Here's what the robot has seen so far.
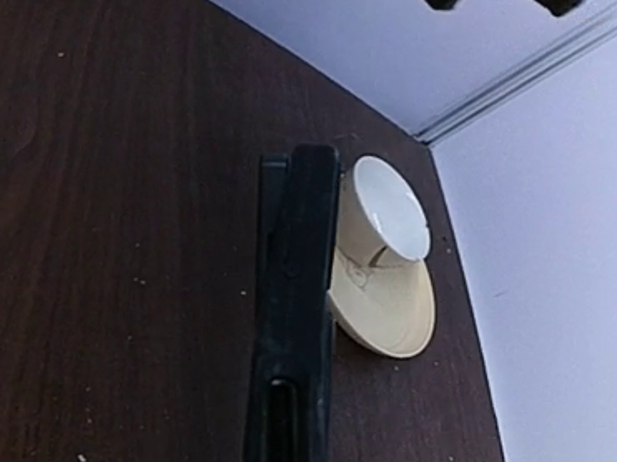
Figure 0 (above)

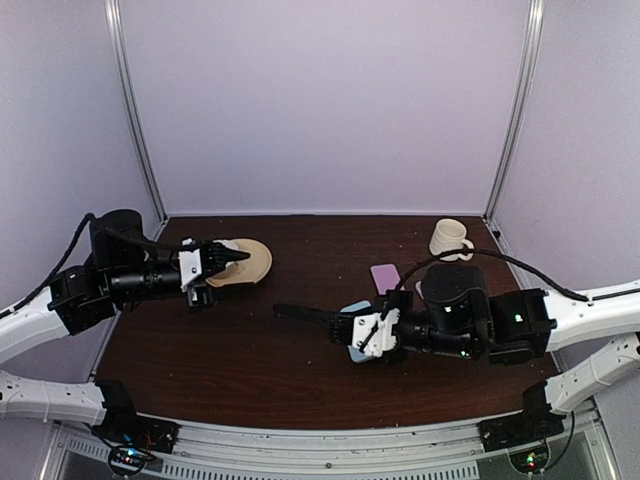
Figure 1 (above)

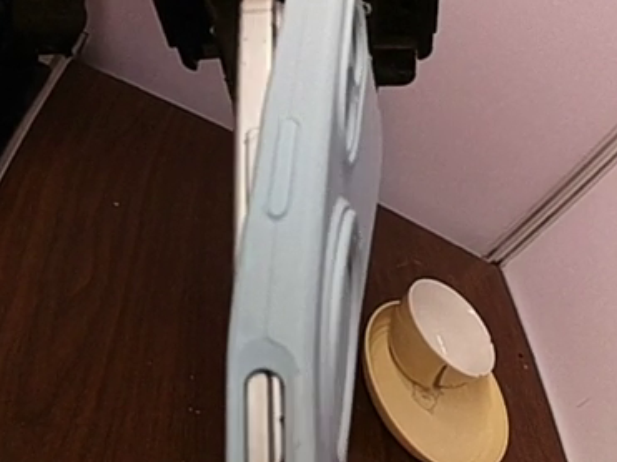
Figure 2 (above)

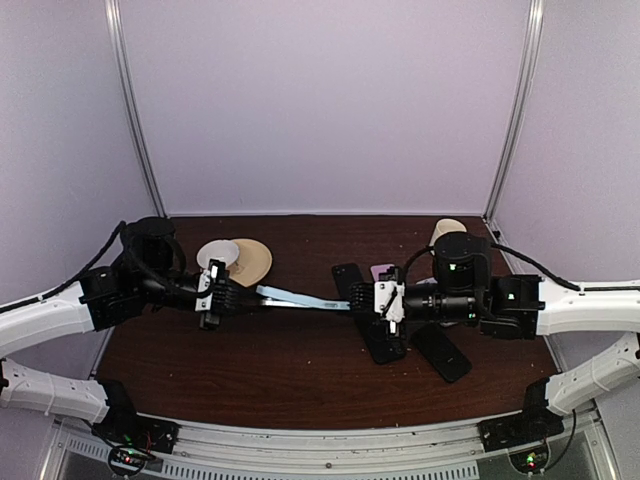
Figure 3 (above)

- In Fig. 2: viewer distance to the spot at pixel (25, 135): 18.4 inches.
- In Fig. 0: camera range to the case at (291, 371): 3.4 inches.
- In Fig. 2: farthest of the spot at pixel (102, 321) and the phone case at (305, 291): The spot at pixel (102, 321).
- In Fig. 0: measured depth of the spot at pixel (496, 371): 28.6 inches.
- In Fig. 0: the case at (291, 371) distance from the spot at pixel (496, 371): 28.0 inches.
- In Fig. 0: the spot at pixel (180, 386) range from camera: 14.3 inches.
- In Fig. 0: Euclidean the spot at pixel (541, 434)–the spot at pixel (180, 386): 19.9 inches.
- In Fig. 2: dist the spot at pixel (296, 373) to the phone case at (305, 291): 0.4 inches.
